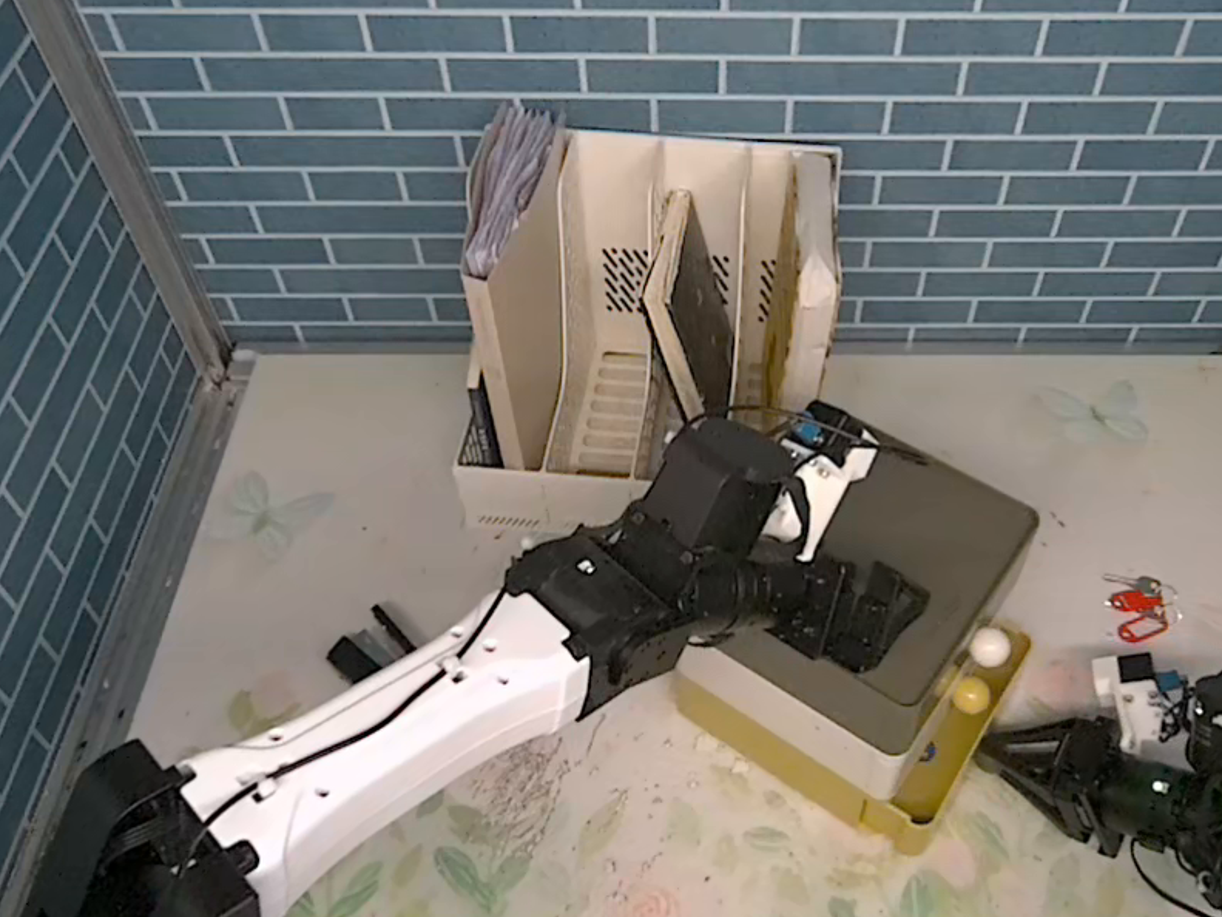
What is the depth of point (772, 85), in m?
1.023
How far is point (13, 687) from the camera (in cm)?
92.1
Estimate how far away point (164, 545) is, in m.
1.117
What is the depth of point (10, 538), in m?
0.914
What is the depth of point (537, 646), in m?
0.539
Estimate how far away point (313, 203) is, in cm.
112.1
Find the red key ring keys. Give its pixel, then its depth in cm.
(1144, 596), 104.9 cm
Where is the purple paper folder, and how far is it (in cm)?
(514, 152), 96.5 cm
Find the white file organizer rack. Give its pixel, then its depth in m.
(645, 287), 0.993 m
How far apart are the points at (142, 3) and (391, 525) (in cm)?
50.0
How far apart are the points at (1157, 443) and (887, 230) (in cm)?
35.3
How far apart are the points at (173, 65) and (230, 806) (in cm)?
78.9
